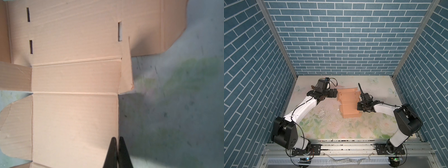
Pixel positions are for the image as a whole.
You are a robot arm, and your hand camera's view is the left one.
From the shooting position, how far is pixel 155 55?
10.0 cm

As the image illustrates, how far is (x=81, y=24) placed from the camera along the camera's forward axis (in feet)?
0.417

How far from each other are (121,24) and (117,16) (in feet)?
0.035

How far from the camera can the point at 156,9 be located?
98 mm

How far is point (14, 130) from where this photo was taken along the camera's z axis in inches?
6.15

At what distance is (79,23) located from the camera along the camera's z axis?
0.129 metres

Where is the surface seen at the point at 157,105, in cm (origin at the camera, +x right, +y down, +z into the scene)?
(4.8, 2.2, 9.7)

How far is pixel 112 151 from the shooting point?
0.072 meters

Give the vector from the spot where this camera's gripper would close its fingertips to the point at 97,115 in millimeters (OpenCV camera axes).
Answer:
(-21, -17, 24)

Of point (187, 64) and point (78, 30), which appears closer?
point (187, 64)

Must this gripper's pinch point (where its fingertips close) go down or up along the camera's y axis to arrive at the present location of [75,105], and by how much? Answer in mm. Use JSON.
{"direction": "up", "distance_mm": 26}

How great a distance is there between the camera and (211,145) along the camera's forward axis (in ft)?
0.262

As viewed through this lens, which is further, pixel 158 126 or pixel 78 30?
pixel 78 30

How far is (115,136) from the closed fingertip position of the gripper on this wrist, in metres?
0.016

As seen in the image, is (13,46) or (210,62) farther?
(13,46)

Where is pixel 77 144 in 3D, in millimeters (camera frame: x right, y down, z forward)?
(-45, 74, 123)

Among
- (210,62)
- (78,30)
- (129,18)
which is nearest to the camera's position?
(210,62)

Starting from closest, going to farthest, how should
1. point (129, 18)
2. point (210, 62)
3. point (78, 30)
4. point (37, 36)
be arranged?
point (210, 62), point (129, 18), point (78, 30), point (37, 36)

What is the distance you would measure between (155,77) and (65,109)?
0.121m

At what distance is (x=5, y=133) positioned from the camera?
0.514ft

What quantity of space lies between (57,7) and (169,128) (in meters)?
0.201

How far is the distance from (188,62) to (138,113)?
6.9 centimetres

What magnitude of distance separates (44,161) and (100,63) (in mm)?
158

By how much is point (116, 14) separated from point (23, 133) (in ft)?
0.695

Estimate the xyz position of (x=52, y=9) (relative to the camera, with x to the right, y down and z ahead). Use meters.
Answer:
(-0.083, -0.098, 0.143)

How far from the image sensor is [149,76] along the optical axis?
0.330 feet

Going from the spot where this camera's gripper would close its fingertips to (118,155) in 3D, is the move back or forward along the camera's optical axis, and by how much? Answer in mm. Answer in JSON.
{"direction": "back", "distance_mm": 20}
